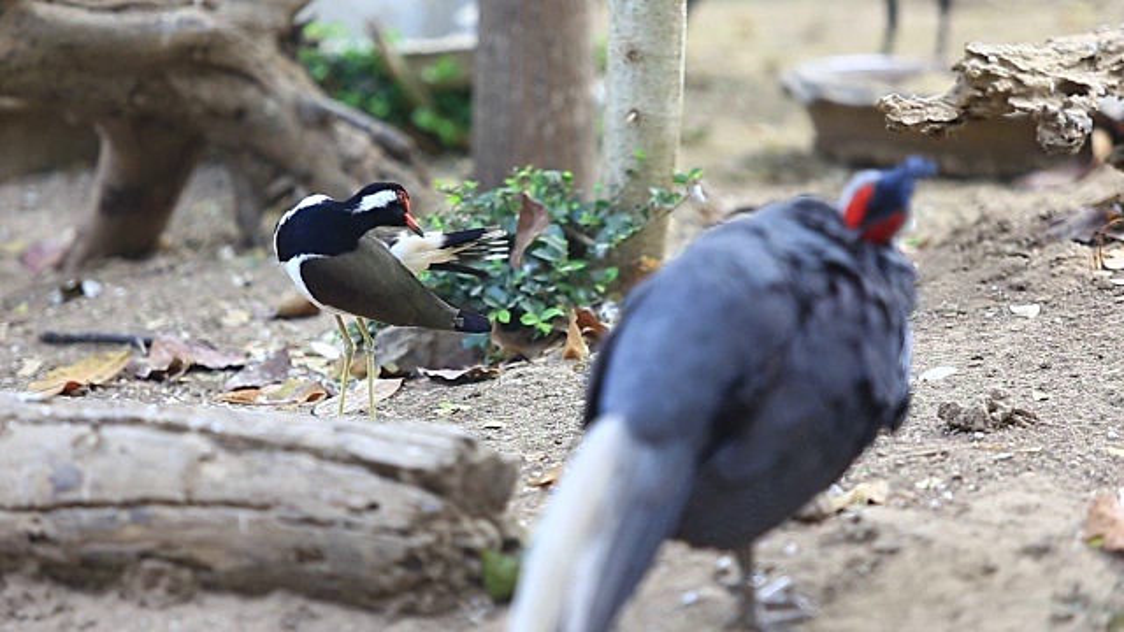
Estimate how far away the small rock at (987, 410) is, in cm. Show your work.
Edge pixels: (943, 424), (1030, 411)
Physical size ≈ 24.5 cm
Size in pixels = √((1030 − 943)² + (424 − 411)²) = 88 px
Focal length ≈ 2870 px
Depth = focal length × physical size / size in pixels = 2870 × 24.5 / 88 = 799.0 cm
